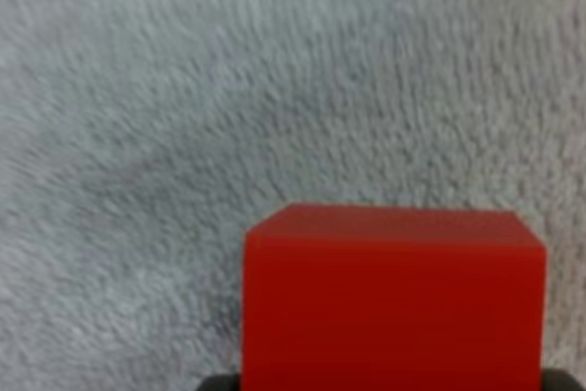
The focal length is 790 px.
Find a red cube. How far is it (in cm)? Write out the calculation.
Position in the image: (391, 389)
Opposite edges: (243, 359), (539, 370)
Span in pixels = √((539 − 243)² + (370 − 359)²) = 296 px
Actual span ≈ 4.0 cm
Distance = focal length × actual span ÷ span in pixels = 790 × 4.0 ÷ 296 = 10.7 cm
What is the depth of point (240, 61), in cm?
15.2
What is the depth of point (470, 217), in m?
0.133
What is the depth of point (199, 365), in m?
0.165
